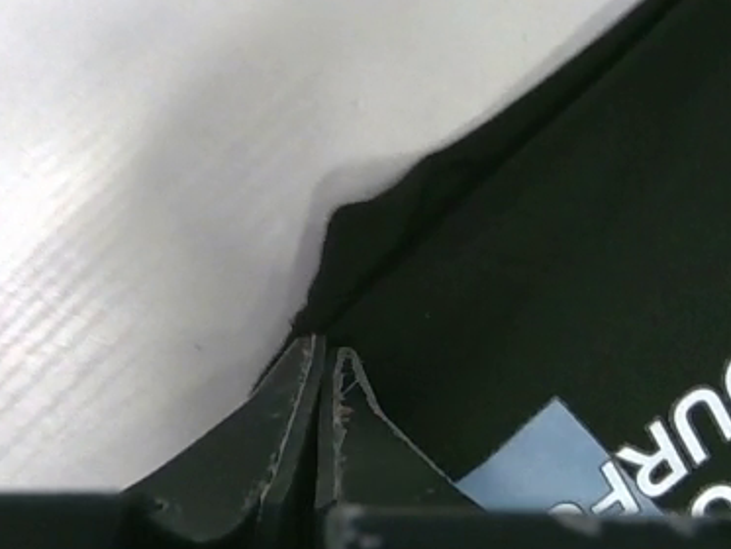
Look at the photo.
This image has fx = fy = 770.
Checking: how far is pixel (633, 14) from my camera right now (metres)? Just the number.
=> 0.169
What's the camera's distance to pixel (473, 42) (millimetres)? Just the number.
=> 164
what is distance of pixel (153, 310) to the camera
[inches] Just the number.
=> 6.3
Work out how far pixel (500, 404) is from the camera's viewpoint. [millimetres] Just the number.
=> 158
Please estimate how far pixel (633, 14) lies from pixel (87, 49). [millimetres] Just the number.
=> 115
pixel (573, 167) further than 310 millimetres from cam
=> no
